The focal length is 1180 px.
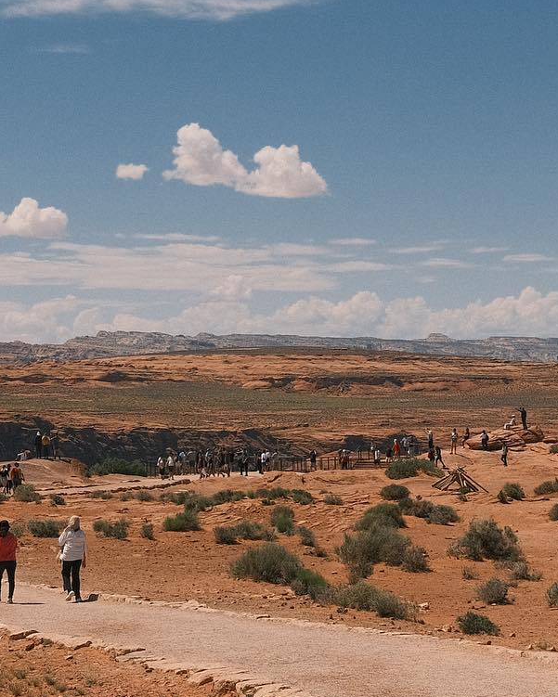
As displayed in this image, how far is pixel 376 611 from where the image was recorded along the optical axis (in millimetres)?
22106

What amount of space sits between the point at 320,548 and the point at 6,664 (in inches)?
652

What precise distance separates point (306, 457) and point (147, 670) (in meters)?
54.7

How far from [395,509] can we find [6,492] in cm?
1493

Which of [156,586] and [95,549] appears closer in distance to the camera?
[156,586]

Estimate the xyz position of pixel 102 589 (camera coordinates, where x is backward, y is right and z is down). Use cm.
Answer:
(-2478, -370, 504)

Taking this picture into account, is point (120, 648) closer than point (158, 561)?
Yes

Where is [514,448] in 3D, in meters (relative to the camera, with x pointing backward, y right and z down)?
(-58.35, 11.12, 4.78)

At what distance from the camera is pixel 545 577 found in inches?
1101

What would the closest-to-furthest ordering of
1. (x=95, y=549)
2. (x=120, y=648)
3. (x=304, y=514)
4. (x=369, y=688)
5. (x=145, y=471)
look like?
(x=369, y=688) < (x=120, y=648) < (x=95, y=549) < (x=304, y=514) < (x=145, y=471)

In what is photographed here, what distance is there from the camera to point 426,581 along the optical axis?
2715 centimetres

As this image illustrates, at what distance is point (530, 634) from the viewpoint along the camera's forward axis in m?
20.5

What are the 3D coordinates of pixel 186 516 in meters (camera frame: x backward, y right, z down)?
(-35.89, -2.84, 5.07)

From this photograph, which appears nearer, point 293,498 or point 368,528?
point 368,528

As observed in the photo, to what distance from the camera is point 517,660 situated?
15831mm

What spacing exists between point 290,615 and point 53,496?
78.9ft

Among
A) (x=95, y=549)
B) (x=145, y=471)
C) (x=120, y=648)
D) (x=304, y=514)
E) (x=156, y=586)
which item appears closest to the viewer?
(x=120, y=648)

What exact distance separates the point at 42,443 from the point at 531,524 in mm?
29942

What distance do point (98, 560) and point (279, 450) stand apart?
48.9 metres

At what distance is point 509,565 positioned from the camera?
29.1 meters

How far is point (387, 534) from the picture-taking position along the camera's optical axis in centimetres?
2988

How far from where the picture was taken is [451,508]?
39.1m

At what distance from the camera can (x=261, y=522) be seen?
3631cm
